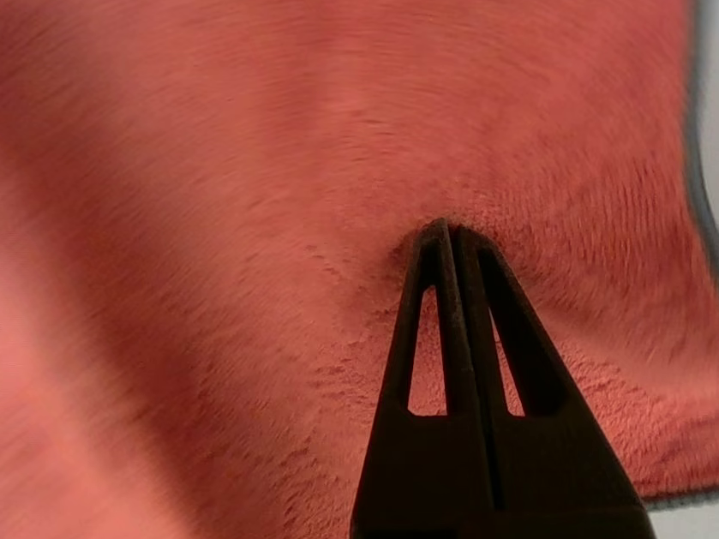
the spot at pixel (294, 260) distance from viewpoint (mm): 149
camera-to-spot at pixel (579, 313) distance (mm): 141
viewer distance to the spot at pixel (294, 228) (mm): 146
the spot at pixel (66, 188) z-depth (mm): 146
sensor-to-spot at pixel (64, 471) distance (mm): 168
